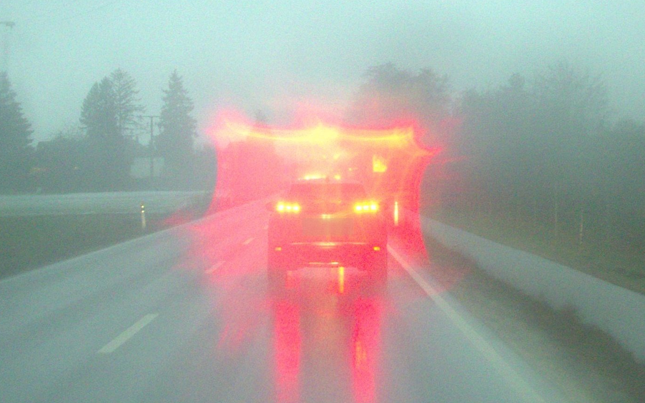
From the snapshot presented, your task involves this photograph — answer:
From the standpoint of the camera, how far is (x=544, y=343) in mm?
15993

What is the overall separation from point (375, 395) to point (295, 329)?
1436 millimetres

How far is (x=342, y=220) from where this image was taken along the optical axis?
2215 cm

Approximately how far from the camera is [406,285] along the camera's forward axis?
22231mm

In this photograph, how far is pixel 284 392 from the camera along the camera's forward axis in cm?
2219

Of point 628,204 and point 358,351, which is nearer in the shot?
point 358,351

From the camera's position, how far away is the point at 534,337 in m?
16.6

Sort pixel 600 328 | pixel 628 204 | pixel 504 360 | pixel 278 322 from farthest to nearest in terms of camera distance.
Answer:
pixel 628 204, pixel 278 322, pixel 600 328, pixel 504 360

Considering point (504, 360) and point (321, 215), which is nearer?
point (504, 360)

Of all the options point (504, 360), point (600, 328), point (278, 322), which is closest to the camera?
point (504, 360)

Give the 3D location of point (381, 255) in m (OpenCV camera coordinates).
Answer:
(0.83, 0.75, 22.21)

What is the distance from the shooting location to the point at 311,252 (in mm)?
22181

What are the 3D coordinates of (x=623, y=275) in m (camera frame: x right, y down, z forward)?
(5.41, 1.32, 28.65)

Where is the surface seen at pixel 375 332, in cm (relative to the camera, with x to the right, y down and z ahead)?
(73, 180, 2219)

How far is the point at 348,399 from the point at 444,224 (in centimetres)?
275

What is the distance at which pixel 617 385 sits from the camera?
1338 centimetres

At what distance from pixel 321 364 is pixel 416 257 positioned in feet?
6.48

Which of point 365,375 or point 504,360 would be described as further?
point 365,375

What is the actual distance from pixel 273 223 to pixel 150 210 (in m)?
31.7

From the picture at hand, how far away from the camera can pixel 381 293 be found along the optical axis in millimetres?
22318

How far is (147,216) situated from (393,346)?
3211 cm

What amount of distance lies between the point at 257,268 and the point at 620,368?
8.57 m

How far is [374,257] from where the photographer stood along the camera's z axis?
2217 cm
